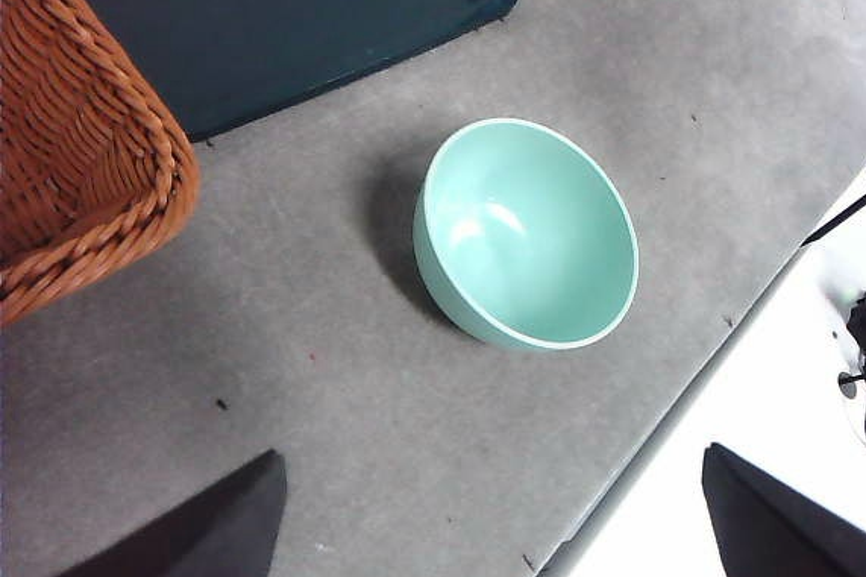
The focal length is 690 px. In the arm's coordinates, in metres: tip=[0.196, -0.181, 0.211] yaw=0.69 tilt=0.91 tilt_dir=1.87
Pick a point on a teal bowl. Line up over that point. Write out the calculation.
Teal bowl: pixel (523, 230)
Spot straight below the gripper: (291, 568)
Offset right in the image: about 0.102 m
Offset up in the image: about 0.179 m
Image right, in the arm's axes = (cos(yaw), sin(yaw)) = (cos(0.69), sin(0.69)) = (0.771, 0.637)
Image up, in the arm's axes = (-sin(yaw), cos(yaw)) = (-0.637, 0.771)
Move = offset right * image right + offset up * image up = 0.102 * (0.771, 0.637) + 0.179 * (-0.637, 0.771) = (-0.035, 0.203) m
New position = tip + move = (0.196, -0.181) + (-0.035, 0.203) = (0.161, 0.022) m
Distance to move = sqrt((-0.035)^2 + 0.203^2) = 0.206 m
Already lined up (within 0.02 m)? 0.206 >= 0.02, so no
